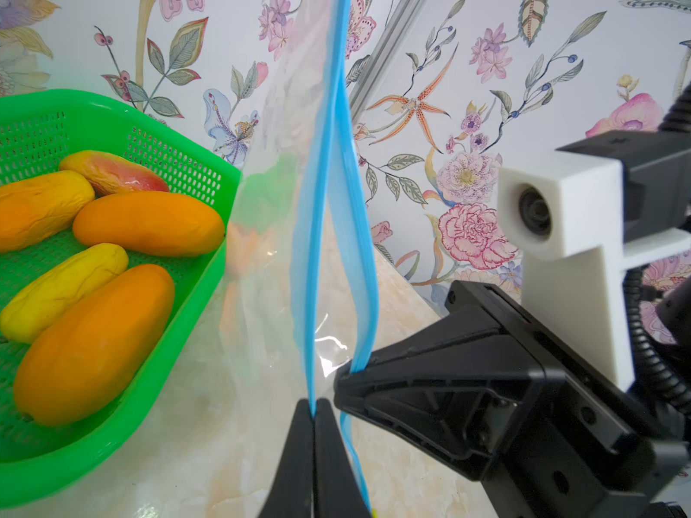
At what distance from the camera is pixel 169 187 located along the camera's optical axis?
1.272 feet

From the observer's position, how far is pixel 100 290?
0.730ft

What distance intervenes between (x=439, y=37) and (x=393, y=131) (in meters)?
0.20

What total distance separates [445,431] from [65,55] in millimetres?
522

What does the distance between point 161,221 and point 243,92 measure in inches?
13.12

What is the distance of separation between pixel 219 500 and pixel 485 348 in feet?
0.81

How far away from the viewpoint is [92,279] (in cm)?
23.6

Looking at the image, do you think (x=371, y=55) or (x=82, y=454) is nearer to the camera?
(x=82, y=454)

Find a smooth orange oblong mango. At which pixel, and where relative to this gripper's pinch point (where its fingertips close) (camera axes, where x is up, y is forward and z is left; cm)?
(96,341), offset (-0.7, 9.4, 16.7)

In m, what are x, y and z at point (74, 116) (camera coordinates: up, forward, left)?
(0.159, 0.309, 0.323)

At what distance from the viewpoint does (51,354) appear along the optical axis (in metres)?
0.17

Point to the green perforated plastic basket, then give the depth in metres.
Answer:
(39, 101), 0.272 metres

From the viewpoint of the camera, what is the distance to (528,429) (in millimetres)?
131

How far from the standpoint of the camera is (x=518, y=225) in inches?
4.81

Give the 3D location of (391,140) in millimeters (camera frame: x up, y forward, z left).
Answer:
(280, 740, -110)

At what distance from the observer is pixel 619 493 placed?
10.6 centimetres

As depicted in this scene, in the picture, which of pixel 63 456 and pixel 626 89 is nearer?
pixel 63 456

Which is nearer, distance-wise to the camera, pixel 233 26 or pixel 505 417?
pixel 505 417

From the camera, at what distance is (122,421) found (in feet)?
0.50
